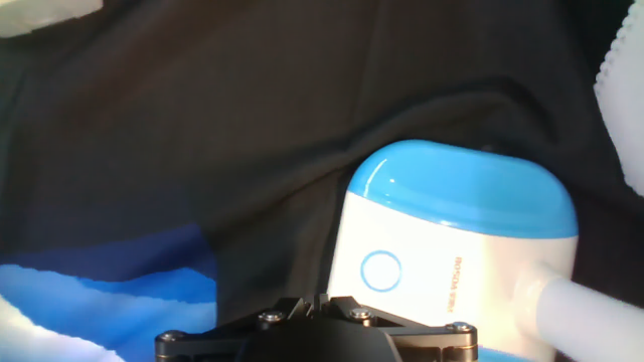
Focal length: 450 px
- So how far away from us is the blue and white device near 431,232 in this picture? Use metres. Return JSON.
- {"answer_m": 0.283}
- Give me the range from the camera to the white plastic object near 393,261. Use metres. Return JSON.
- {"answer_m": 0.283}
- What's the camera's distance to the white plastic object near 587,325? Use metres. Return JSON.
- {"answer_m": 0.234}
